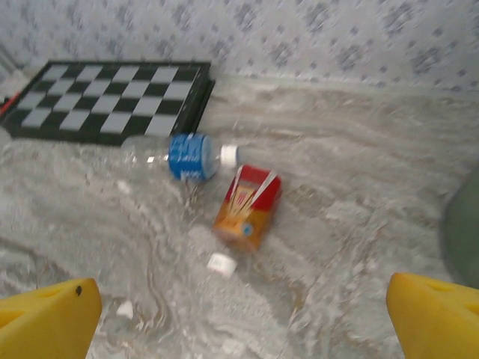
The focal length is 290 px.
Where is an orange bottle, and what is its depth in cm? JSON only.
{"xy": [247, 206], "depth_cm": 32.7}
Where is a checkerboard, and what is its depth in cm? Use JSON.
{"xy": [105, 97], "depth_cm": 50.4}
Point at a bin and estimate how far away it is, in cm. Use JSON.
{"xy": [465, 224], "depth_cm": 30.3}
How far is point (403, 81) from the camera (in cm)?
49.6
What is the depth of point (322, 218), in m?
0.370
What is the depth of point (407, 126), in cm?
43.4
